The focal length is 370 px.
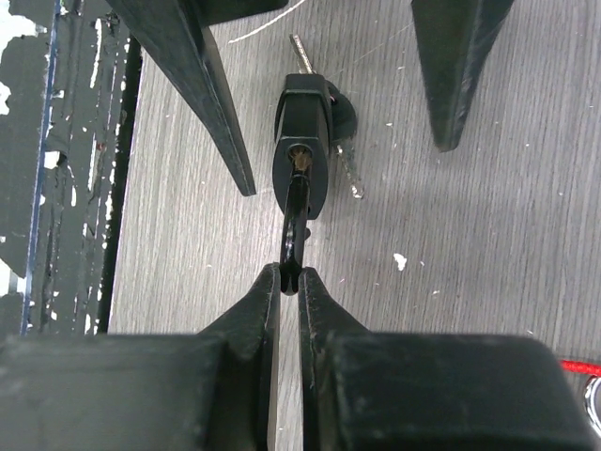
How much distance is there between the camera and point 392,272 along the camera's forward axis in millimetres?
223

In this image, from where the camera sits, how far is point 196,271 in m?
0.248

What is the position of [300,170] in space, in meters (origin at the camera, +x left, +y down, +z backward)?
(-0.002, -0.024, -0.151)

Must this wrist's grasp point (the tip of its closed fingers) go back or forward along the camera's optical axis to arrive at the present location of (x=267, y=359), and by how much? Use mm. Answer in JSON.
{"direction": "back", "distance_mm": 73}

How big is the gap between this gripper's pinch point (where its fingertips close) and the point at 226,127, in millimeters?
62

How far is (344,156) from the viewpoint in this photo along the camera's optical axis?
22.8 cm

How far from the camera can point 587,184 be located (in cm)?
20.3

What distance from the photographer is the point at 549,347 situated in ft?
0.677

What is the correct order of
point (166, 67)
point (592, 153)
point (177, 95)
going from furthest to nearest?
point (177, 95)
point (592, 153)
point (166, 67)

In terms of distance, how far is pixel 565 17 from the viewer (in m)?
0.204

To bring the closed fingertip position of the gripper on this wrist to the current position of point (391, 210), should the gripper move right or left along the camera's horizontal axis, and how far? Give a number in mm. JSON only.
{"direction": "right", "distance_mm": 60}

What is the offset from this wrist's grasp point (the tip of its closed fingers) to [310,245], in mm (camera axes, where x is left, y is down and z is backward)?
(-12, -8, -83)

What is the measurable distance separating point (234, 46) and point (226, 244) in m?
0.131

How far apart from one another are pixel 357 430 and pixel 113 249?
0.879 ft

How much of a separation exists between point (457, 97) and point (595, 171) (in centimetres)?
11.7

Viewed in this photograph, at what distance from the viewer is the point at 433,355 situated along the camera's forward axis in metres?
0.033

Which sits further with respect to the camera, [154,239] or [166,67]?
[154,239]

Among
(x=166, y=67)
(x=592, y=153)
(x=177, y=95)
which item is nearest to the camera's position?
(x=166, y=67)

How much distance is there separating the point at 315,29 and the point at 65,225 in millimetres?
221

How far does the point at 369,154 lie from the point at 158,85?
0.499ft

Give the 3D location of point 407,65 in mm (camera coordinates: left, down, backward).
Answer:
(-67, -99, -221)

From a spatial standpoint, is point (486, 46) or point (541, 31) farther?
point (541, 31)

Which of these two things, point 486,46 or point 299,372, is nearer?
point 486,46

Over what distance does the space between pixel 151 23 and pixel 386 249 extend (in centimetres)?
16.8

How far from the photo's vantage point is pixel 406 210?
22.1 centimetres

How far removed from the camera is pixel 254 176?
24.0 cm

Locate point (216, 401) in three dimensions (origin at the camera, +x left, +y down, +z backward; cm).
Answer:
(0.9, 2.0, -4.2)
